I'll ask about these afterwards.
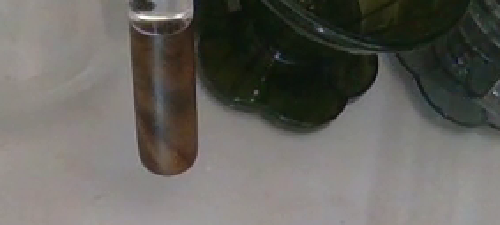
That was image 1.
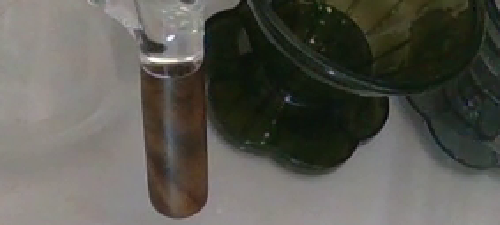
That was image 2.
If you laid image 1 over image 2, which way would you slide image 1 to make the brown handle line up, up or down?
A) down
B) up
A) down
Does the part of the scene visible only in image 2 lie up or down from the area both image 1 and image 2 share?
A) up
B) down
A) up
